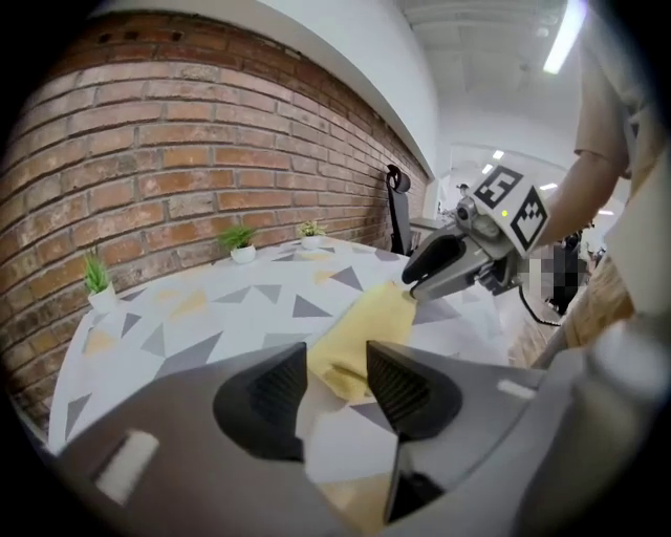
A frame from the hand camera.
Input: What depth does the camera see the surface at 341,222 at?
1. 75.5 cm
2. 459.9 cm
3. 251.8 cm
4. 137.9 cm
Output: 1
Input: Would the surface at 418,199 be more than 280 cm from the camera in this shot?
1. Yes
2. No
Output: 2
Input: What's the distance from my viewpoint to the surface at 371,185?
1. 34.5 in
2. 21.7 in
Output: 1
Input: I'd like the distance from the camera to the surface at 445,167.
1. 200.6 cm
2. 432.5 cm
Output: 1
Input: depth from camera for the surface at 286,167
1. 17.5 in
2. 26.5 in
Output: 1
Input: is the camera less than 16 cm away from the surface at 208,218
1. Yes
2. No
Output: 2
